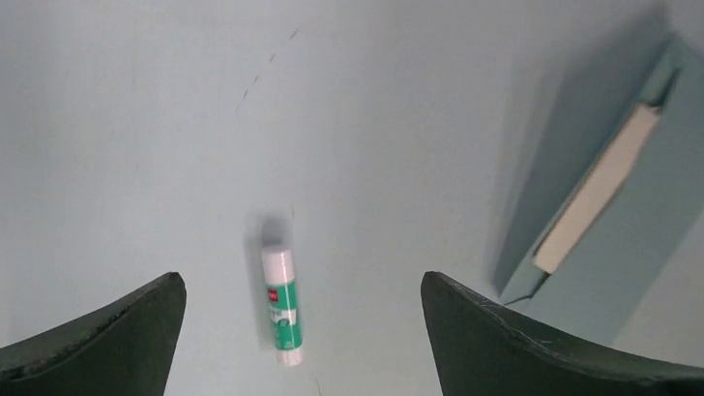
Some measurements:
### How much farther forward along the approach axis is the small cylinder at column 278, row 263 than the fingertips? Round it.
8 centimetres

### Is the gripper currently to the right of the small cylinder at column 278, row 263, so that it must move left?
yes

